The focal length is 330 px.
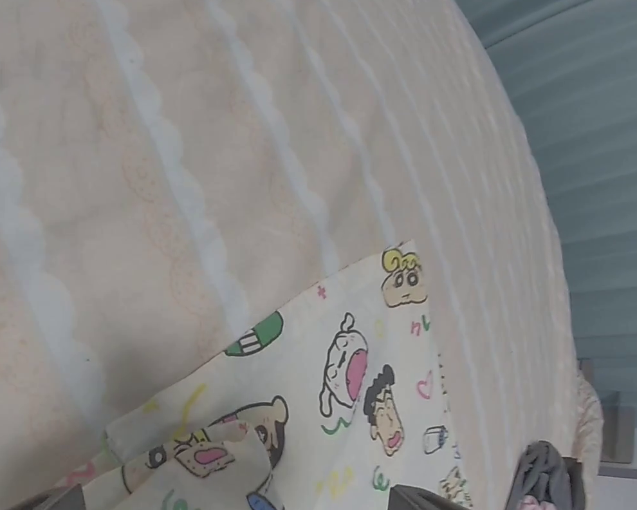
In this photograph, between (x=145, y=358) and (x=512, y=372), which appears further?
(x=512, y=372)

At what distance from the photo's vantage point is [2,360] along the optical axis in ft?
0.26

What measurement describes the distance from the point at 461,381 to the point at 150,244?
0.31 m

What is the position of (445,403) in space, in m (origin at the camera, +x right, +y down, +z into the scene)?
(0.113, 0.120, 0.267)

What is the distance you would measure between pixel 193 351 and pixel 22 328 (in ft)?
0.23

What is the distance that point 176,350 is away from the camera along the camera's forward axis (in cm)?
12.8

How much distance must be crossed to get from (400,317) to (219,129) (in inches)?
6.58

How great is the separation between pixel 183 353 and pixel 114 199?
0.07 metres

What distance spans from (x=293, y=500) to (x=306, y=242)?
0.467ft

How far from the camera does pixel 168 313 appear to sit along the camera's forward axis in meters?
0.13

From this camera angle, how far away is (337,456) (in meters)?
0.17

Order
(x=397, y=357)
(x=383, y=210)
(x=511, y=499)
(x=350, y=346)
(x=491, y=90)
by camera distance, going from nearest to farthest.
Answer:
(x=350, y=346)
(x=397, y=357)
(x=383, y=210)
(x=511, y=499)
(x=491, y=90)

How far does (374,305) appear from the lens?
0.22m

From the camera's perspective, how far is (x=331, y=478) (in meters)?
0.16

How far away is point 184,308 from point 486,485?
1.377 ft

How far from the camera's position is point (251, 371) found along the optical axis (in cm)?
14.7

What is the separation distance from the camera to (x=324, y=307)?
191 mm

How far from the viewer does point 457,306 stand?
0.33 m

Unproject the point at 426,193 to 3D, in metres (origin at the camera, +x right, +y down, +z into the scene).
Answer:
(0.105, -0.061, 0.332)

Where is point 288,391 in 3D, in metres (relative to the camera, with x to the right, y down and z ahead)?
(-0.013, 0.067, 0.156)

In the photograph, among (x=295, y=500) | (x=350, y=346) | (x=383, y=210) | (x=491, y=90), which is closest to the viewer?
(x=295, y=500)

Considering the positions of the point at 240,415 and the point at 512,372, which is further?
the point at 512,372
